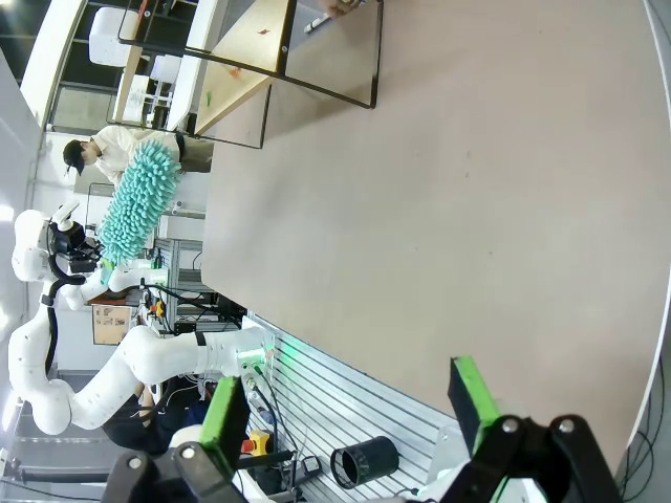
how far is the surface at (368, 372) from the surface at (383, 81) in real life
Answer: I get 16.5 inches.
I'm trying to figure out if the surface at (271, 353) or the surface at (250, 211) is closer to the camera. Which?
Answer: Pretty sure it's the surface at (250, 211).
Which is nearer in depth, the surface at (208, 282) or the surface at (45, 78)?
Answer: Going with the surface at (208, 282).
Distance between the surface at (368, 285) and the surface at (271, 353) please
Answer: Best guess: 23.9 inches.
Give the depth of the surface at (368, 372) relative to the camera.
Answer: 19.9 inches from the camera.
